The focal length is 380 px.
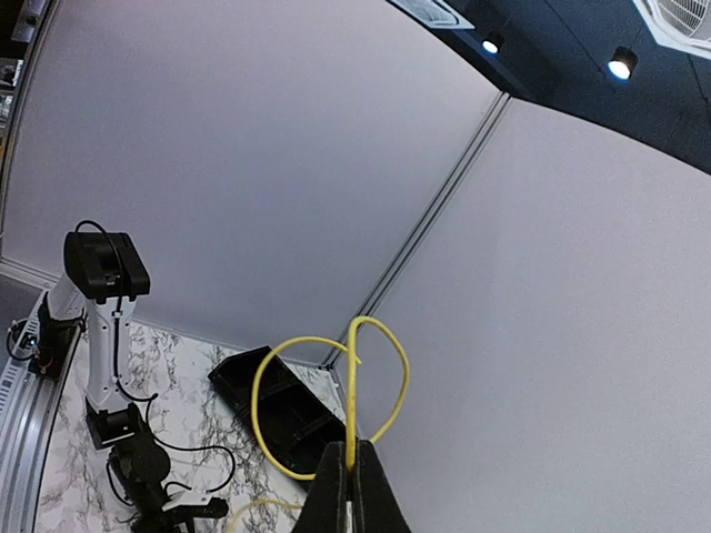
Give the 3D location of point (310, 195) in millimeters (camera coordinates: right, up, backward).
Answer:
(-86, 163, -911)

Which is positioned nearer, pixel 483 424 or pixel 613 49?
pixel 483 424

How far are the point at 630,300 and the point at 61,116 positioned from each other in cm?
114.6

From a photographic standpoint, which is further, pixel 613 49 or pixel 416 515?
pixel 613 49

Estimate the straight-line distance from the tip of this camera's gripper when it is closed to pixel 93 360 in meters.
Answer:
0.494

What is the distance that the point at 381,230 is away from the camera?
1028 mm

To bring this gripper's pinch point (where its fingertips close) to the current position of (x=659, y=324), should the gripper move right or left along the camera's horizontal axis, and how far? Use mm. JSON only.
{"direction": "right", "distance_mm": 497}

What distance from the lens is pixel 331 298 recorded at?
1.090 meters

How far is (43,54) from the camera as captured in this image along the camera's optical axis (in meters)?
0.532

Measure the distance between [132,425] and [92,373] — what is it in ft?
0.308

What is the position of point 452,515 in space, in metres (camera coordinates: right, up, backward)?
(0.216, -0.512, -0.643)

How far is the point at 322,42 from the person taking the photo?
730 mm

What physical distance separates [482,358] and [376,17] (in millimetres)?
775

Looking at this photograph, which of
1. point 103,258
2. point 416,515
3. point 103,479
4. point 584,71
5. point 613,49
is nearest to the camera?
point 103,258

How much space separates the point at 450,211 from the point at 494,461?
629 mm

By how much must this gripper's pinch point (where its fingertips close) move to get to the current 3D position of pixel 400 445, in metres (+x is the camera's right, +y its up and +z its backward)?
(0.128, -0.381, -0.744)

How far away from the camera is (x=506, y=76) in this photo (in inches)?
163.81

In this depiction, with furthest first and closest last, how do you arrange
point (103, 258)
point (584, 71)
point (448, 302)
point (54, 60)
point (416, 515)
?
point (584, 71) → point (448, 302) → point (416, 515) → point (54, 60) → point (103, 258)

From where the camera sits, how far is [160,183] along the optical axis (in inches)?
30.45

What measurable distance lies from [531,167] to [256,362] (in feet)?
2.675

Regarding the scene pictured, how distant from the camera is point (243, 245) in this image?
918mm

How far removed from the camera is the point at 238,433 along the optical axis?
756mm

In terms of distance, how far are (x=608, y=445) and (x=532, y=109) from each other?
78.1cm

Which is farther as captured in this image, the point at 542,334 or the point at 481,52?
the point at 481,52

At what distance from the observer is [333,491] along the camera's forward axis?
0.069 meters

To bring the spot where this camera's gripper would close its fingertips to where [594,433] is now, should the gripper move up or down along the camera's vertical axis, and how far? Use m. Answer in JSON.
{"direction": "down", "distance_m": 0.225}

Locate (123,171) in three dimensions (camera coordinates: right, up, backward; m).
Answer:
(-0.487, 0.202, -0.727)
